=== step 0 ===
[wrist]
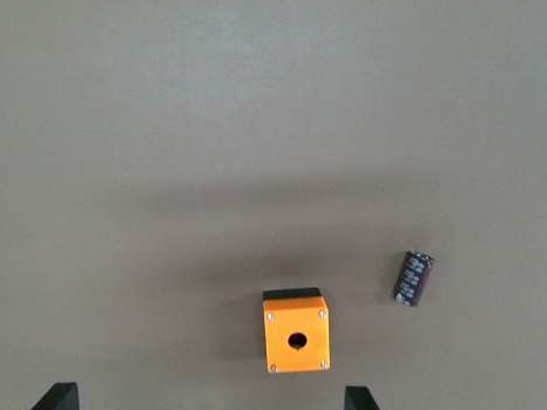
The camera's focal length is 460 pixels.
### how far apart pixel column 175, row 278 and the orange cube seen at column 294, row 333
16.2 centimeters

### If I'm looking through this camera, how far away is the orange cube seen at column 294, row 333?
51.0 centimeters.

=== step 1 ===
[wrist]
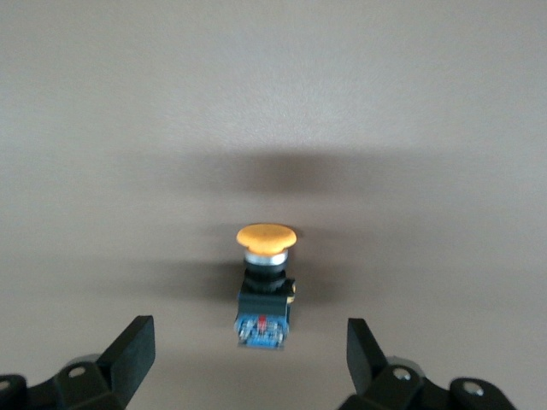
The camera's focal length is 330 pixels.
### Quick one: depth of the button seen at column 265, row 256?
About 21.1 centimeters from the camera.

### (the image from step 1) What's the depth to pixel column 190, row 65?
Pixel column 190, row 65 sits about 21.9 centimeters away.

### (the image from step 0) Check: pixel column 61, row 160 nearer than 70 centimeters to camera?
Yes.

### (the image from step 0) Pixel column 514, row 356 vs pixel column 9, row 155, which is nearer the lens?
Pixel column 9, row 155, it seems.

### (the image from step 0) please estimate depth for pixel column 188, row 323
Looks like 56.7 centimeters.

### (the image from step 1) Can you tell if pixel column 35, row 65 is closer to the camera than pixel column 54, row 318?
Yes.

